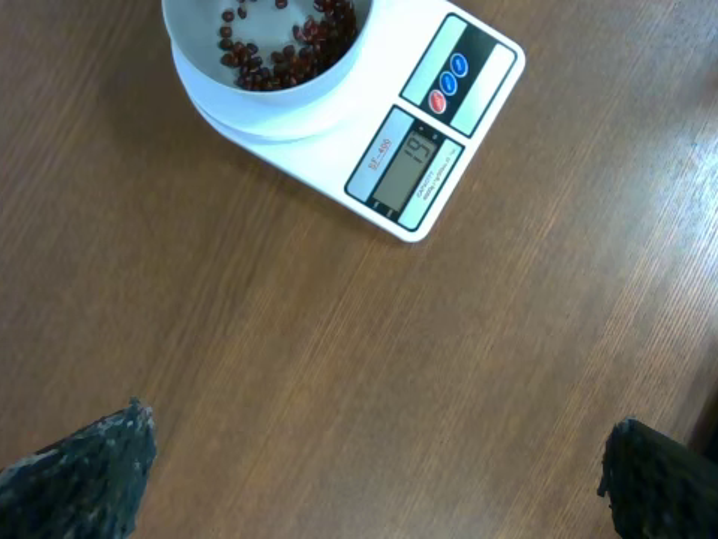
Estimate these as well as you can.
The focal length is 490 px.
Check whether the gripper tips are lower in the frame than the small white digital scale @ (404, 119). yes
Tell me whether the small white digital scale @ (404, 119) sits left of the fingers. no
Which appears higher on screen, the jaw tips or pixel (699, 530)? the jaw tips
